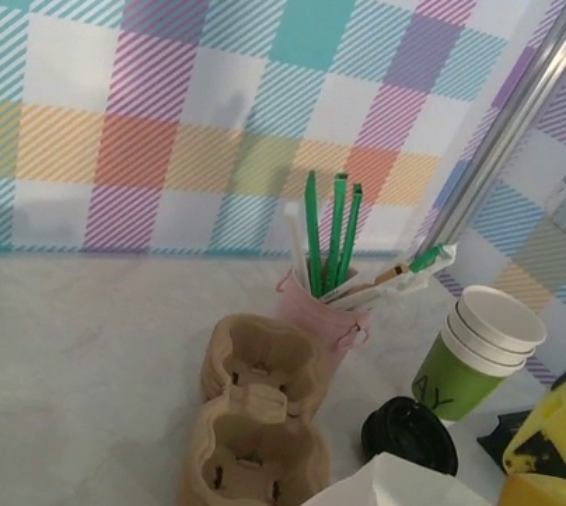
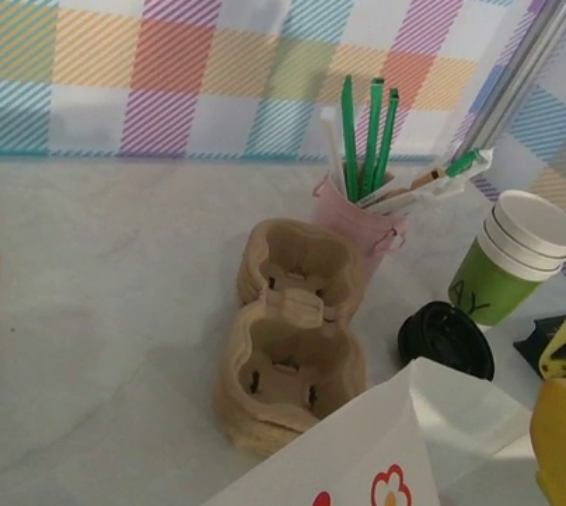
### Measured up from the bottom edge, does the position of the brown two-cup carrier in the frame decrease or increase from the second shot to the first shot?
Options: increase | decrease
decrease

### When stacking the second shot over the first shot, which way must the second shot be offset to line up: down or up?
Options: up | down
down

